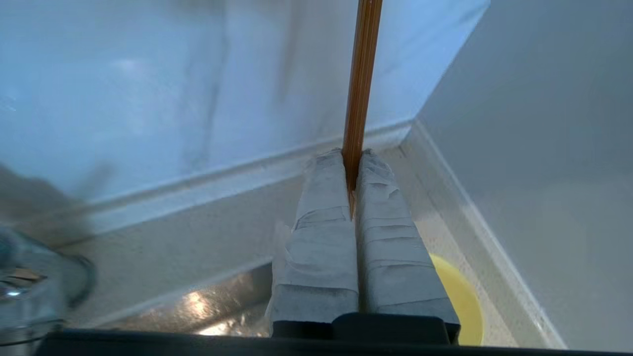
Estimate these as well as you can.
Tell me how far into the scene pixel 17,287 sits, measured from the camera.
8.1in.
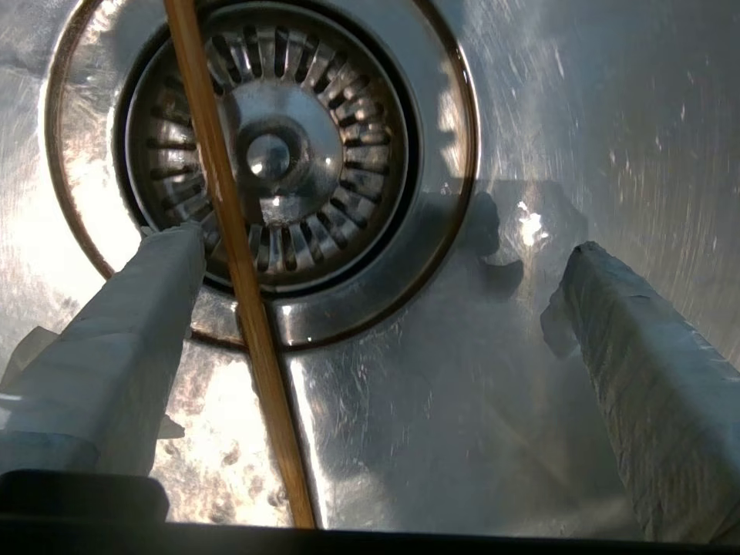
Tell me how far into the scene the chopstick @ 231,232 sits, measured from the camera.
5.8in.
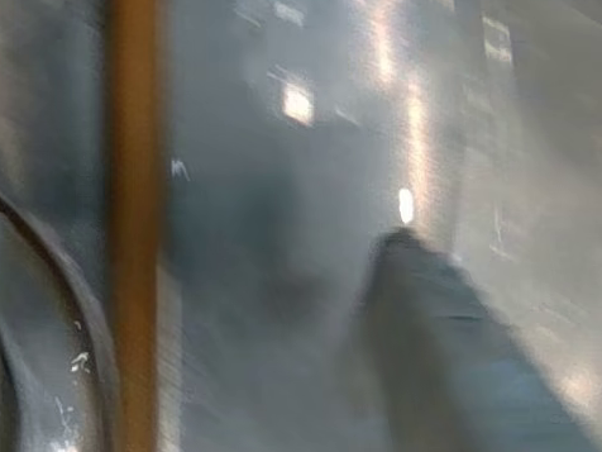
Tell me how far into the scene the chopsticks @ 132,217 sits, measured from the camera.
6.1in.
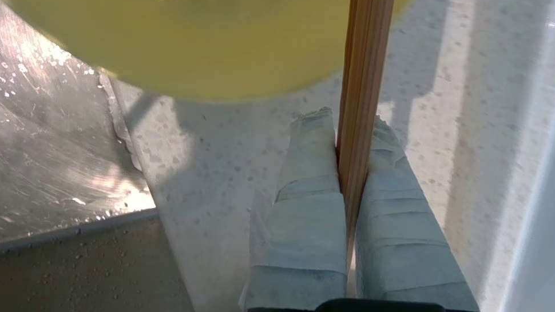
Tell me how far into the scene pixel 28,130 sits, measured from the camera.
14.2in.
